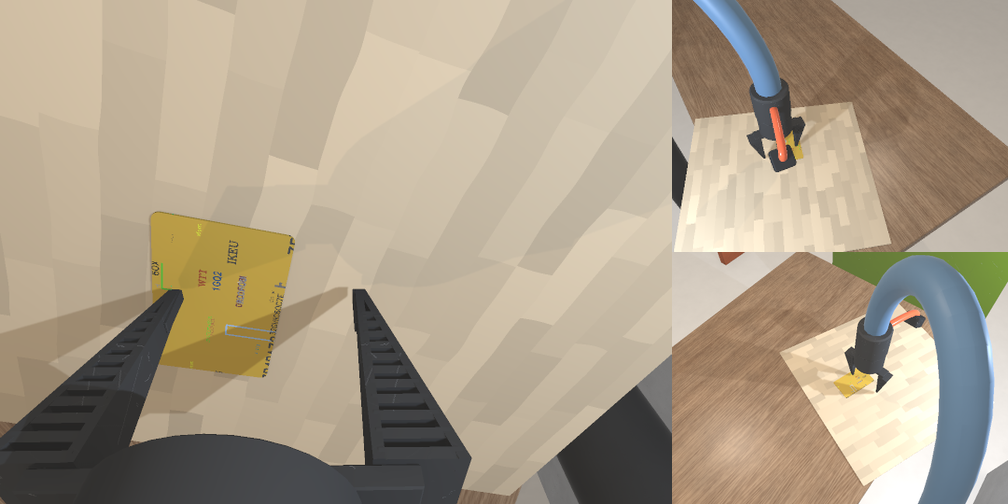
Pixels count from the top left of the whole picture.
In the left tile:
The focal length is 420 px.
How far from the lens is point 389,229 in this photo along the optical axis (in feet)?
0.528

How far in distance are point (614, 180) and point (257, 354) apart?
163 mm

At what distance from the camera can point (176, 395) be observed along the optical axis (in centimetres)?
21.6

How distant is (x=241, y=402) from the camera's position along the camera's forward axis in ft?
0.724

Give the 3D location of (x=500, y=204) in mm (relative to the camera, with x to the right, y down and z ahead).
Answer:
(61, -18, 155)

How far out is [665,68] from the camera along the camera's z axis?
129 millimetres

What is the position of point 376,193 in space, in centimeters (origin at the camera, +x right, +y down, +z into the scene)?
(1.5, -2.1, 15.2)

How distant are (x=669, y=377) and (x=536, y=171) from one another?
0.652m

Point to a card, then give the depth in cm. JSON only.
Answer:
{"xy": [220, 291], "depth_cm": 17.6}

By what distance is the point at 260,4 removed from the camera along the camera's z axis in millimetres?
117

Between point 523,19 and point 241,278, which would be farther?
point 241,278

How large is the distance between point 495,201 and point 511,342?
80 mm

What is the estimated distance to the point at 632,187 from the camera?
153mm

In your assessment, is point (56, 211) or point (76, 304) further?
point (76, 304)

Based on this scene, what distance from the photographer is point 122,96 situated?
13.1 cm

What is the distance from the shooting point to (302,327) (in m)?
0.190

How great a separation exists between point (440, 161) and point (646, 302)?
0.122 metres

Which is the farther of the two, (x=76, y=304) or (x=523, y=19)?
(x=76, y=304)
